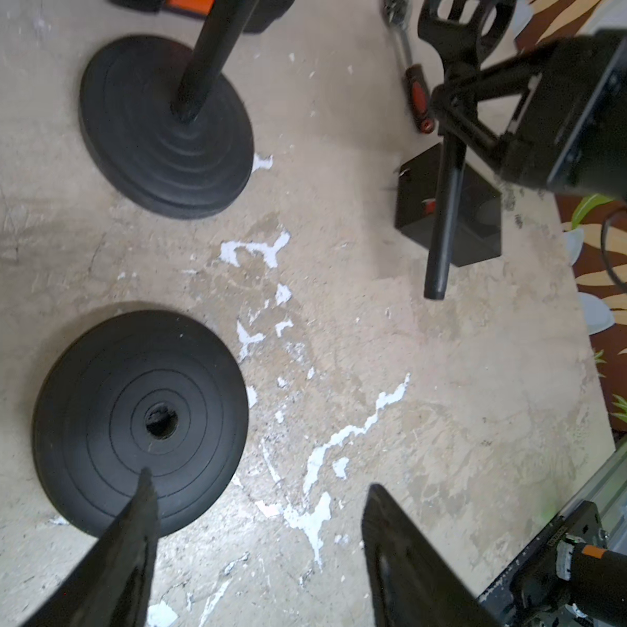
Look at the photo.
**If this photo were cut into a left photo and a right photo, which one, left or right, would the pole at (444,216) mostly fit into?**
right

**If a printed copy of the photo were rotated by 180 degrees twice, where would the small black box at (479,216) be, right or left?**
right

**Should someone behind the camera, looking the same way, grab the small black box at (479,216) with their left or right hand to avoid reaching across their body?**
right

